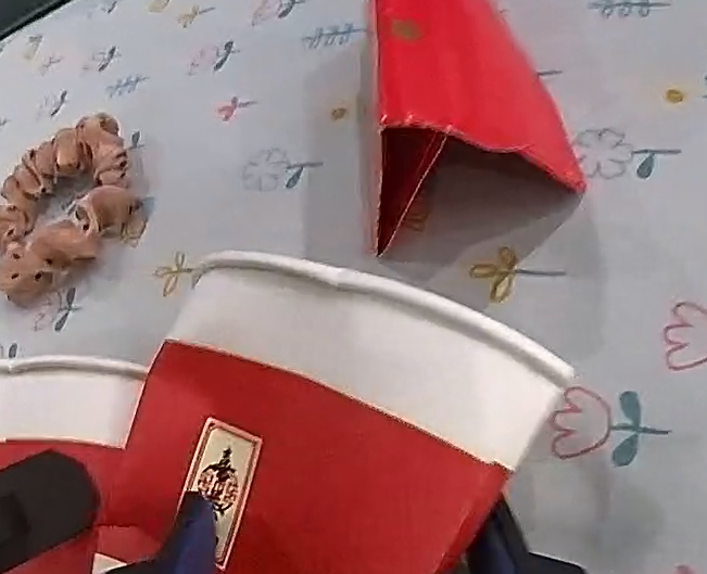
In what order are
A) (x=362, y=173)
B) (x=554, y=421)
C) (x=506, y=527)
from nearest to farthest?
1. (x=506, y=527)
2. (x=554, y=421)
3. (x=362, y=173)

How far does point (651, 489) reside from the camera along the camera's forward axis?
11.8 cm

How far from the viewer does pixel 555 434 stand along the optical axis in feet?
0.430

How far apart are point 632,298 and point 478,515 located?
0.212 feet

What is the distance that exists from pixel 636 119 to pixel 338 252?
0.085m

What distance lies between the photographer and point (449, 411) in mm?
104

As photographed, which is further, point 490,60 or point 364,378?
point 490,60

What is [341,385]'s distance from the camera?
113 mm

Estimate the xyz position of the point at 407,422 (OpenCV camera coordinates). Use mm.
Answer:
(9, 21, 106)

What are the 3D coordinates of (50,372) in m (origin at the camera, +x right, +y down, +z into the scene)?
(-0.072, 0.020, 0.149)

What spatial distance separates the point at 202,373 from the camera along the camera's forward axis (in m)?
0.130

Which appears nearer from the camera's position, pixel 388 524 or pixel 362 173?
pixel 388 524

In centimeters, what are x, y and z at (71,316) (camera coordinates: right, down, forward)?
(-9.3, 0.9, 20.9)

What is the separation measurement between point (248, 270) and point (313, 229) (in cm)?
5.4

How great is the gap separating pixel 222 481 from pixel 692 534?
90 mm

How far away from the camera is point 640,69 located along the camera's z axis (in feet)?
0.539

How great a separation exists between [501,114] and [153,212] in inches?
4.90

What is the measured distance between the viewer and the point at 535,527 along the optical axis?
123 millimetres

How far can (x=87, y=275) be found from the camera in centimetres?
21.5

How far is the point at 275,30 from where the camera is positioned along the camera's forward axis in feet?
0.780

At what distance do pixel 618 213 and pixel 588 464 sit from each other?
0.195ft

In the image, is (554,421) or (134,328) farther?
(134,328)

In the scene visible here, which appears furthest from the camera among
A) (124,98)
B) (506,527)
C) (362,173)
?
(124,98)
